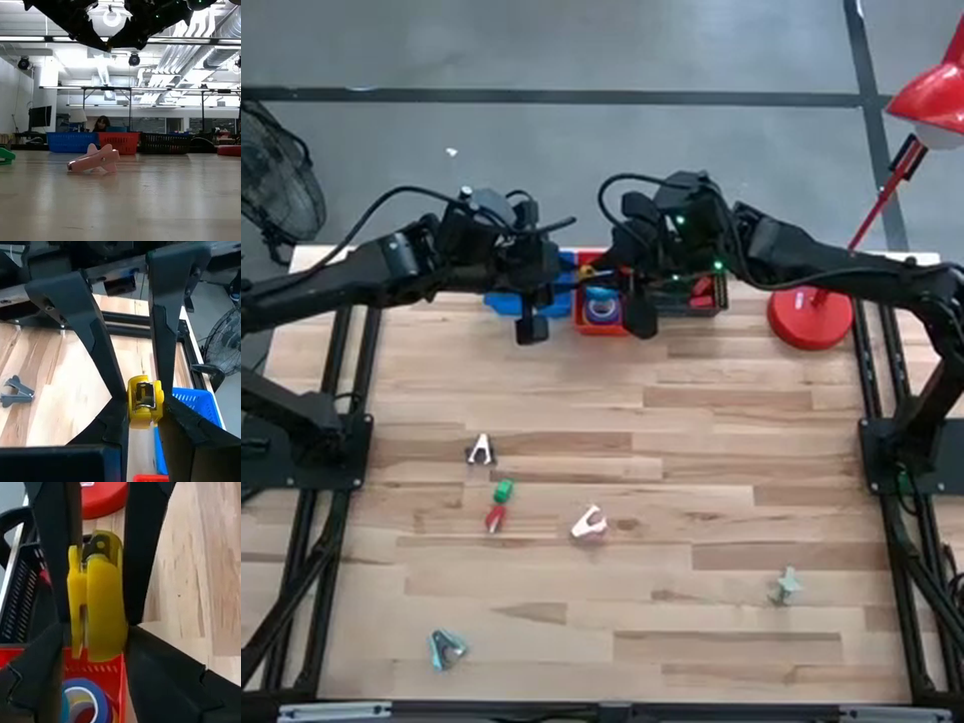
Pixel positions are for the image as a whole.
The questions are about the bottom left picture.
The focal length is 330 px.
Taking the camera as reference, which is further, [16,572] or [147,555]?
[16,572]

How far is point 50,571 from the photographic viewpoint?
9.9cm

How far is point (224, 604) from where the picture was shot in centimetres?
40.5

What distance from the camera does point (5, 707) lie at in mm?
58

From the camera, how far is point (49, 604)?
44.5cm

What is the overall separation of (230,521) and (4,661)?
34.1 centimetres

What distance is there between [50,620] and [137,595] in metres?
0.344

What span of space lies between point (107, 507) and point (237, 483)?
0.613ft

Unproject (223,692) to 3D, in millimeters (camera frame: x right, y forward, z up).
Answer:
(19, 69, -17)

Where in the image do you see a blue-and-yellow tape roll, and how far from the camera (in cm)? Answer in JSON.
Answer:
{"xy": [86, 712], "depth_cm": 33.0}

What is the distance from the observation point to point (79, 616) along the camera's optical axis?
0.307 feet

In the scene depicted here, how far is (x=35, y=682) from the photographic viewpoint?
6.8cm

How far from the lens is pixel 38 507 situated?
9.6cm

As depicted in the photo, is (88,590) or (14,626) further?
(14,626)

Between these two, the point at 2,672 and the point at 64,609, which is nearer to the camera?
the point at 2,672

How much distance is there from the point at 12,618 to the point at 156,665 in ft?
1.157

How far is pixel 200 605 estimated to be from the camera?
1.344 ft

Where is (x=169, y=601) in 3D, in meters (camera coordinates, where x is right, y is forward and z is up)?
(0.057, 0.420, 0.001)
